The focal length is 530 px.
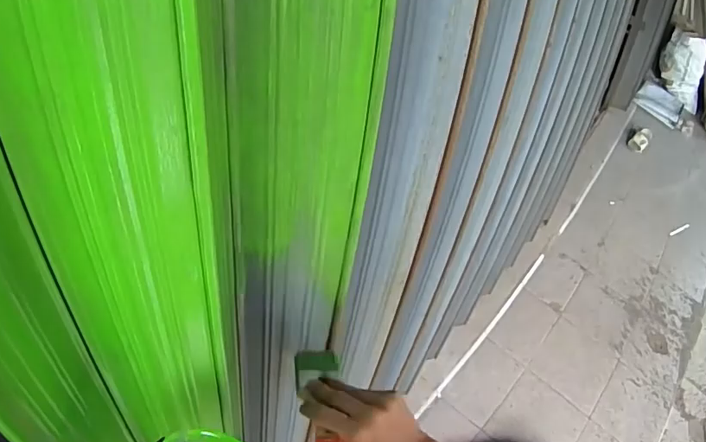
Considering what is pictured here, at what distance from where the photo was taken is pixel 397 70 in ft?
1.603

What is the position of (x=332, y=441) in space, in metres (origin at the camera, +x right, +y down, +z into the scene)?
(-0.012, 0.188, 0.430)

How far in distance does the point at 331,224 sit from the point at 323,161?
0.223ft

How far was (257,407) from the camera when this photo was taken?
2.326 feet

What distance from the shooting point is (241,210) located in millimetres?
437

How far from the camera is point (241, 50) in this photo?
337 mm

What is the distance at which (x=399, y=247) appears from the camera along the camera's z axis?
0.676m

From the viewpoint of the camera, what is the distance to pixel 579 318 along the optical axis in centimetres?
177.3

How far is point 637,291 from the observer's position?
6.253 feet

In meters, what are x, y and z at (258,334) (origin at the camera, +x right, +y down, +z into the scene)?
(-0.103, 0.126, 0.575)

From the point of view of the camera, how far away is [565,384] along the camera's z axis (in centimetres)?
158.3

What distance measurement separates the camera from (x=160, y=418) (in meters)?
0.461

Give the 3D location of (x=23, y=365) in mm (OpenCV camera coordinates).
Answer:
(-198, 91, 273)
